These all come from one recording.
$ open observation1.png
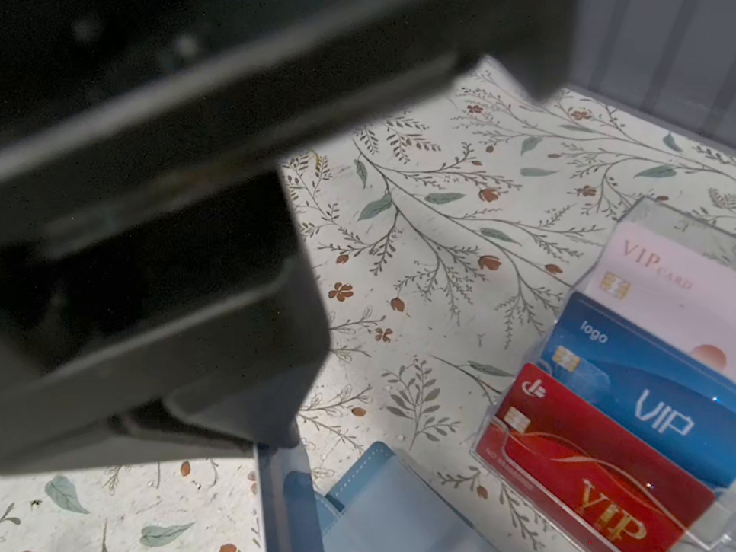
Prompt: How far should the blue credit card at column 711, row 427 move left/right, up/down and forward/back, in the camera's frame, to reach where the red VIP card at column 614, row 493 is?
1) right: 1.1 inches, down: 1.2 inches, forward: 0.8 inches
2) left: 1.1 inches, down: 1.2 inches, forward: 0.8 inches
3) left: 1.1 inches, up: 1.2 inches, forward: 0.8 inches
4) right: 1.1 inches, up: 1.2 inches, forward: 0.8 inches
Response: 2) left: 1.1 inches, down: 1.2 inches, forward: 0.8 inches

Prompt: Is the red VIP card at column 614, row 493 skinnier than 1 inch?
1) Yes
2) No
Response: 2) No

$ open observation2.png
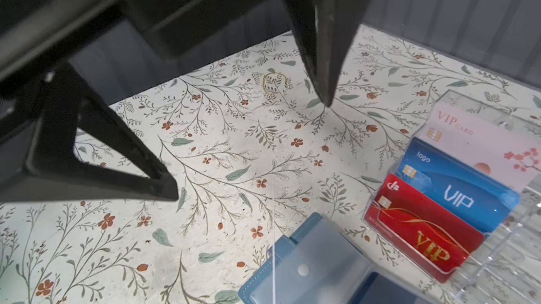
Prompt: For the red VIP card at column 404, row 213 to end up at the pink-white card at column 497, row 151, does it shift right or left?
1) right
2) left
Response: 1) right

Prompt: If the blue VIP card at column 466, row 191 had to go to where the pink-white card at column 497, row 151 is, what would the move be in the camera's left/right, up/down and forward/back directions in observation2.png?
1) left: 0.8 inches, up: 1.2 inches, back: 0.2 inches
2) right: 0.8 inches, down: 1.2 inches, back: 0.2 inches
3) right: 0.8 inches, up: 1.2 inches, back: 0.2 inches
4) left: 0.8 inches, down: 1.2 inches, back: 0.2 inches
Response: 3) right: 0.8 inches, up: 1.2 inches, back: 0.2 inches

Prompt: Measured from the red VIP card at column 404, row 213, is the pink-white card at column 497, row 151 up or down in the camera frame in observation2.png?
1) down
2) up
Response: 2) up

